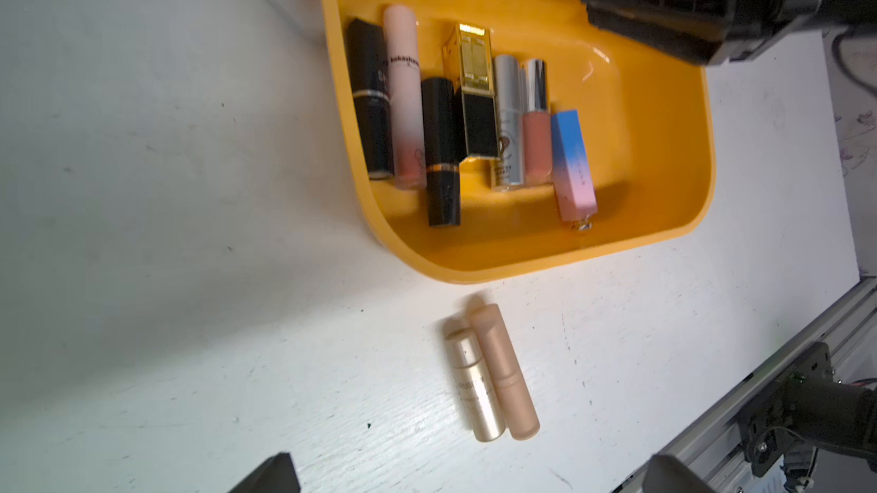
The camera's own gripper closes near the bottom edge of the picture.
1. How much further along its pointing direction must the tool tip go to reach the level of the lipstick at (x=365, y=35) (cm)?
Approx. 15.6 cm.
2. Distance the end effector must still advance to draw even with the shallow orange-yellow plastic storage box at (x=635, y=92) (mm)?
Still 255 mm.
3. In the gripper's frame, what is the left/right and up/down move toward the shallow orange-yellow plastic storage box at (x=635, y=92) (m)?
Move the gripper 0.123 m right and 0.081 m up.
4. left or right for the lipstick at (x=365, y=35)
Left!
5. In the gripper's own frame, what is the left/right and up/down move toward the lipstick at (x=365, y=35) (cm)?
Aligning the claw with the lipstick at (x=365, y=35) in the gripper's frame takes 6.2 cm left and 10.8 cm up.
